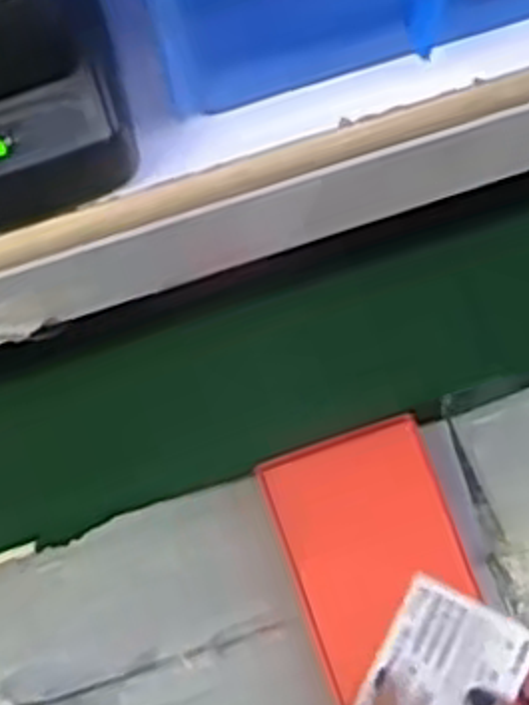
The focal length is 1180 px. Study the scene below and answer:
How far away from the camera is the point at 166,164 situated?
30.9 centimetres

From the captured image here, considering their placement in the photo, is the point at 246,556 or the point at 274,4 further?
the point at 246,556

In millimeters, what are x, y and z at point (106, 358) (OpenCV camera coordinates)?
(-122, 4, 922)

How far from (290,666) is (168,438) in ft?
1.003

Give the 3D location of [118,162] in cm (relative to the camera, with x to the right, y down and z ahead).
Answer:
(-3.6, -4.7, 29.5)

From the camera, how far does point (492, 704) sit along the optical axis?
609 millimetres

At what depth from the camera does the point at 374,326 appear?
0.917 metres

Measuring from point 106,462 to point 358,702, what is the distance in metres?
0.374

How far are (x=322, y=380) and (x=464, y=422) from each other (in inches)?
9.27

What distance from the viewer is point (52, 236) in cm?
30.9

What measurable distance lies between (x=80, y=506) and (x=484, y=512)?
0.355 m

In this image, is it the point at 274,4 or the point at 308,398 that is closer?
the point at 274,4

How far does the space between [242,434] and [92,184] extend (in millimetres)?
666

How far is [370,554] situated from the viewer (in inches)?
25.13

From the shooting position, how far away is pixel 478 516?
701 millimetres

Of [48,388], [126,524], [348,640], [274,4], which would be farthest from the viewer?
[48,388]

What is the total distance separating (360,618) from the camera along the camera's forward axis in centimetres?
62.8

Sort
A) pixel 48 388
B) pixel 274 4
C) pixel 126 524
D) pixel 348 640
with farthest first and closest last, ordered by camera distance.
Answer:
pixel 48 388
pixel 126 524
pixel 348 640
pixel 274 4

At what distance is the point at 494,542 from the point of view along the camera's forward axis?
2.290 ft

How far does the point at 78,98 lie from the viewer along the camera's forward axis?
282mm

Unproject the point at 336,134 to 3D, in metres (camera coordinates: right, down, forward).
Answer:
(0.019, -0.058, 0.316)

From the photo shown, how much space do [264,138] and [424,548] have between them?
0.373 metres

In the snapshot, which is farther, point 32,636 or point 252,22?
point 32,636
